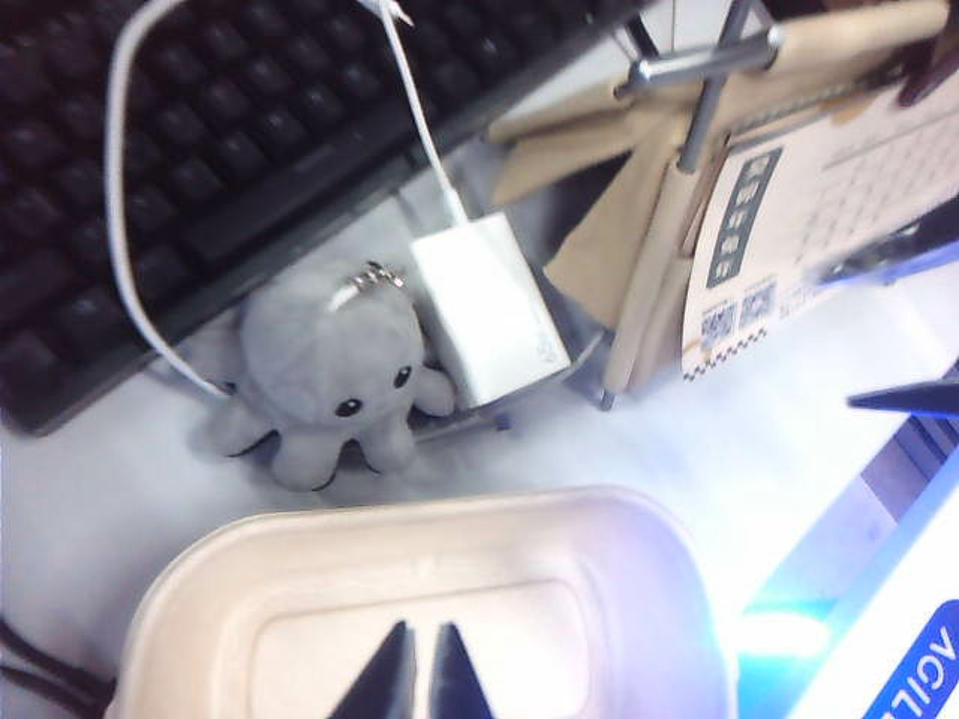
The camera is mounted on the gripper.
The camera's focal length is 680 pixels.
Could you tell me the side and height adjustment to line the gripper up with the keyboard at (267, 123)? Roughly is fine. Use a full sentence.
Depth aside, aligning with the keyboard needs a move of 8 centimetres to the left and 3 centimetres up.
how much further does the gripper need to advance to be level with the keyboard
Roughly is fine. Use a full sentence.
The remaining forward travel before the fingers are even with the keyboard is 20 centimetres.
